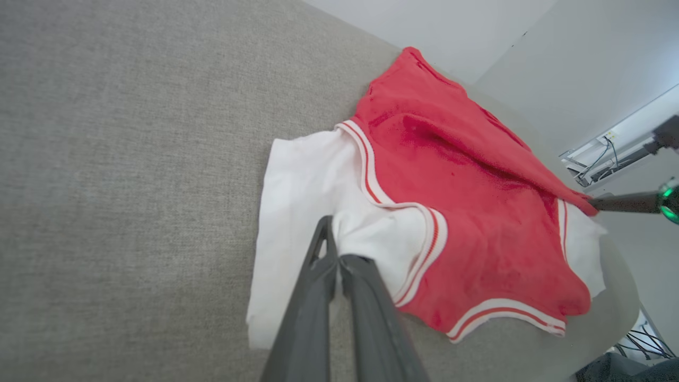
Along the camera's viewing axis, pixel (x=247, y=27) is 23 centimeters out.
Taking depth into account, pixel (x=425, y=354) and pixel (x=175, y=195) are 18 centimeters apart.
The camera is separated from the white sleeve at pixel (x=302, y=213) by 15 centimeters.
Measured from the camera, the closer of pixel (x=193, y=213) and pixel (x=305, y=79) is pixel (x=193, y=213).
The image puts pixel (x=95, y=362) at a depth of 10 centimeters.
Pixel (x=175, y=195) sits 13 centimeters from the camera.
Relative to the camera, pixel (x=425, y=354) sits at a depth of 16 centimeters.
